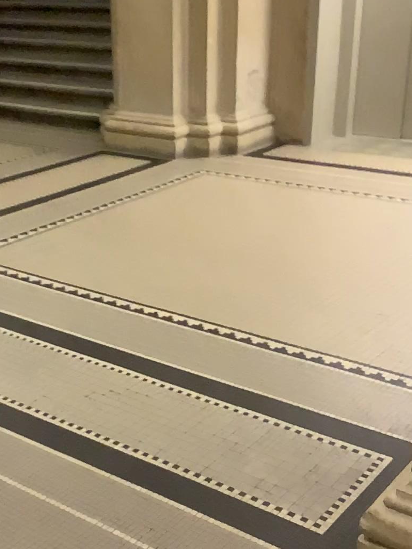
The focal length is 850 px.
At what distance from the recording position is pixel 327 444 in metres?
2.71

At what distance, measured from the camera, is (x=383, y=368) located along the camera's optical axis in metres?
3.25

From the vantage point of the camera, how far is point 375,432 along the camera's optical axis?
9.14ft

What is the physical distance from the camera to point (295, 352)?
339cm

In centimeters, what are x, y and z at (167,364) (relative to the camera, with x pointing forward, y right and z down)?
(330, -15, 35)

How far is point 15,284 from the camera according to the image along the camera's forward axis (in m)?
4.02

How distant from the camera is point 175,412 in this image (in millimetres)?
2937

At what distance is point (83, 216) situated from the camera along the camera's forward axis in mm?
4743

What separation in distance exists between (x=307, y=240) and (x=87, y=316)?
134 cm

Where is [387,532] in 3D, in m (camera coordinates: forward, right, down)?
(2.06, 0.44, 0.62)

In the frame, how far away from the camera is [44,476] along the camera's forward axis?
2.57m

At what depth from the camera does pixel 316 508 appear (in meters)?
2.43

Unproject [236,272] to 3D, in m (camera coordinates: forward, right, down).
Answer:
(4.15, 0.14, -0.01)
